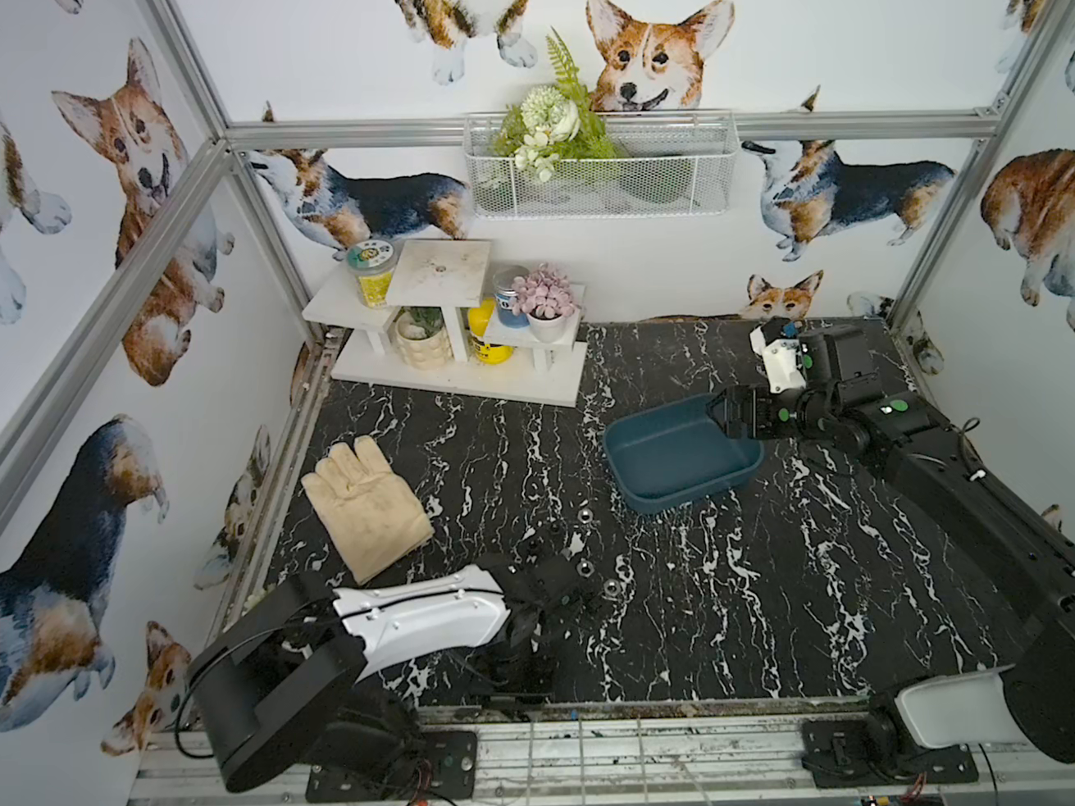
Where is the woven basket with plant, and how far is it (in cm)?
(424, 342), 110.5 cm
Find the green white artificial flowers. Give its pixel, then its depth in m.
(559, 119), 0.786 m
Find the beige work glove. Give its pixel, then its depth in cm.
(378, 521), 96.2 cm
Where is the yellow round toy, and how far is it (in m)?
(478, 320), 1.074 m
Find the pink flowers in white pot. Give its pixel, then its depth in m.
(542, 296), 0.912 m
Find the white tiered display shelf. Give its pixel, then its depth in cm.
(451, 321), 108.9 cm
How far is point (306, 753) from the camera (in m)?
0.461
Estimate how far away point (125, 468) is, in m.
0.735
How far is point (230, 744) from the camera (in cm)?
42.2
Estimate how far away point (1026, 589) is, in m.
0.460
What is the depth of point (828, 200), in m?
1.079
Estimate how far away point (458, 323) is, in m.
1.096
